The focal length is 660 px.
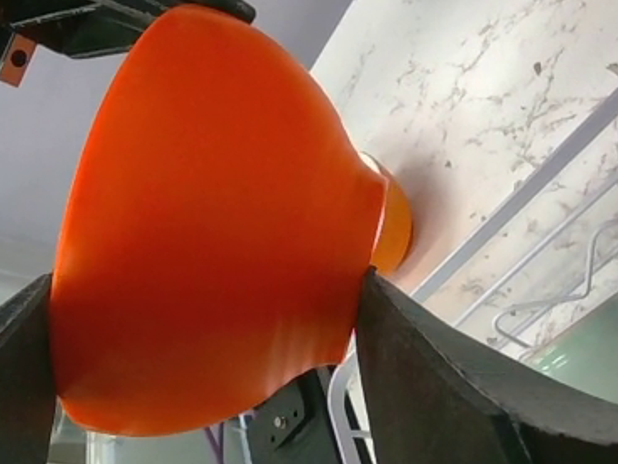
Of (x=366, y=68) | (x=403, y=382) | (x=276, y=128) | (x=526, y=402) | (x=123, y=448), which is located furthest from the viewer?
(x=123, y=448)

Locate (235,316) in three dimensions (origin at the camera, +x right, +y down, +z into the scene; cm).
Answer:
(-1.5, 1.7, 13.1)

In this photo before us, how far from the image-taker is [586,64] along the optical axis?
1.433 feet

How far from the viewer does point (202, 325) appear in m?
0.13

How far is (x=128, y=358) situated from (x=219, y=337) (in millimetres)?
18

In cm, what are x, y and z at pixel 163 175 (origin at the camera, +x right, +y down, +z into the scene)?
(-2.8, -1.1, 12.3)

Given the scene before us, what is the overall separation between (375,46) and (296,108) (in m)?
0.54

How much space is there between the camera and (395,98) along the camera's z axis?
60.2cm

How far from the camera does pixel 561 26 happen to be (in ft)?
1.51

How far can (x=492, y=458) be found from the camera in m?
0.08

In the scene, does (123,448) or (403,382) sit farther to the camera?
(123,448)

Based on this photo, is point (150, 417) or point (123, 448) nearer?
point (150, 417)

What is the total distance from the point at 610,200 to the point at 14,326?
14.61 inches

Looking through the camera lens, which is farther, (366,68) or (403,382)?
(366,68)

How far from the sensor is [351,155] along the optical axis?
0.15 meters

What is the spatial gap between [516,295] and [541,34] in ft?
0.60

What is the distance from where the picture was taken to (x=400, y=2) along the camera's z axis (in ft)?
2.08

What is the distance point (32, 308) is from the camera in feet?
0.38

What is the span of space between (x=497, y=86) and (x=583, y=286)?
0.553 feet

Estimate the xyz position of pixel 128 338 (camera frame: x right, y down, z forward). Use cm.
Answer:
(-3.5, 2.1, 12.5)

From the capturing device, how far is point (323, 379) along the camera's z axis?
58.5 cm

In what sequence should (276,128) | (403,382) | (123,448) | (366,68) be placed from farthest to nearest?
(123,448) > (366,68) > (276,128) > (403,382)

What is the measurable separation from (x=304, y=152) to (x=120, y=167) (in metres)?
0.04
